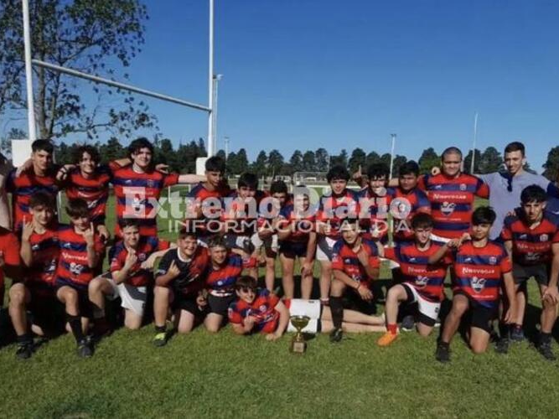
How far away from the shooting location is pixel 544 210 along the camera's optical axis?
4.58 meters

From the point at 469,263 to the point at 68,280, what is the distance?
13.9ft

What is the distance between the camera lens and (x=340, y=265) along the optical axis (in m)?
5.02

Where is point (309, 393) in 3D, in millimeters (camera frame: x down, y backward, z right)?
(1551, -3573, 252)

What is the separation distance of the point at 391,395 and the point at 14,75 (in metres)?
21.9

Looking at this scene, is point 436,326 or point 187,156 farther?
point 187,156

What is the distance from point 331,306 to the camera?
16.1 feet

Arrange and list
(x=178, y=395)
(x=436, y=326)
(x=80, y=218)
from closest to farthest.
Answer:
1. (x=178, y=395)
2. (x=80, y=218)
3. (x=436, y=326)

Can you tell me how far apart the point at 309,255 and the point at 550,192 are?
9.27 feet

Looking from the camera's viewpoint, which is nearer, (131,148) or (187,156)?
(131,148)

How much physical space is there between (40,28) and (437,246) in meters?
18.2

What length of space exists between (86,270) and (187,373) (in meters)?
1.63

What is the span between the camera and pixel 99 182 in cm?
519

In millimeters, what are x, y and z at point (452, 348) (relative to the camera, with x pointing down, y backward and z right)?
(1493, -4607, 1863)

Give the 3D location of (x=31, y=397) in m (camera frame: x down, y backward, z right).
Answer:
(1.53, -3.37, -2.01)

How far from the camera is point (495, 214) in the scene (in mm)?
4914

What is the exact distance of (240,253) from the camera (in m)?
5.37

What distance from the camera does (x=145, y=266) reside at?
484 cm

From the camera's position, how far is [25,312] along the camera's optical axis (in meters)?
4.19

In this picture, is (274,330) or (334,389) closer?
(334,389)

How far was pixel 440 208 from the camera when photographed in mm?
5255

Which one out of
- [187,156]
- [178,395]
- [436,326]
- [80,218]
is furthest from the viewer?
[187,156]

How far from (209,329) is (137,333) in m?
0.81
